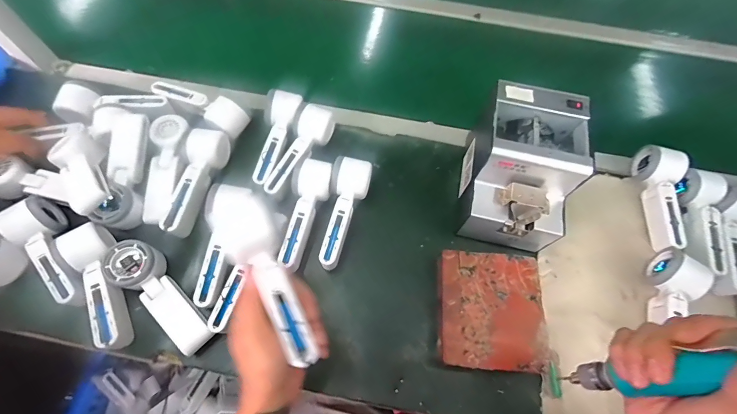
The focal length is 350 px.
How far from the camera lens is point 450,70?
119.1cm

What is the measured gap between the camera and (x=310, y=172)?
19.81 inches

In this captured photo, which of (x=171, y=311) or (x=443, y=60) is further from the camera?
(x=443, y=60)

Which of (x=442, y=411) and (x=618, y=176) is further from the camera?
(x=618, y=176)

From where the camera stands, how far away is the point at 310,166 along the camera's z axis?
1.653ft

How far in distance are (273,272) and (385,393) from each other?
221 millimetres

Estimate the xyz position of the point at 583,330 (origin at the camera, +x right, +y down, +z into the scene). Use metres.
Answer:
(0.292, 0.169, 0.471)

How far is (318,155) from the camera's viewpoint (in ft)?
1.842

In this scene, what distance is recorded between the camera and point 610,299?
19.15 inches

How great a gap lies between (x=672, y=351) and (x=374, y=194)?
37.9 cm

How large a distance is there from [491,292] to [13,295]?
24.19 inches

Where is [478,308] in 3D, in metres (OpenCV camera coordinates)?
(0.137, 0.127, 0.433)

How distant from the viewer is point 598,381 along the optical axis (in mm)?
304

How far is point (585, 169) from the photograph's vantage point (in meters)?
0.409

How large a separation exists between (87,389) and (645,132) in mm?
1702

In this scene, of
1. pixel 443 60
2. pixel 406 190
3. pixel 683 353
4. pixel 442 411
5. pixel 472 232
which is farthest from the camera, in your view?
pixel 443 60

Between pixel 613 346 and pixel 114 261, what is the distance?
539 millimetres

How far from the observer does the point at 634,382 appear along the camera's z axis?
0.264 meters

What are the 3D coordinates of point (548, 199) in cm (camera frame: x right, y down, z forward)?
(23.5, -0.9, 45.3)

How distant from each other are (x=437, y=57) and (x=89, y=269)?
3.729ft

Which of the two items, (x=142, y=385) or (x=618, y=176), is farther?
(x=142, y=385)

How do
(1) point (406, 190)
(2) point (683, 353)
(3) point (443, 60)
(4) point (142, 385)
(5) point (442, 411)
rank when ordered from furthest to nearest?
(3) point (443, 60)
(4) point (142, 385)
(1) point (406, 190)
(5) point (442, 411)
(2) point (683, 353)

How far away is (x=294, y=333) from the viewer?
323 mm
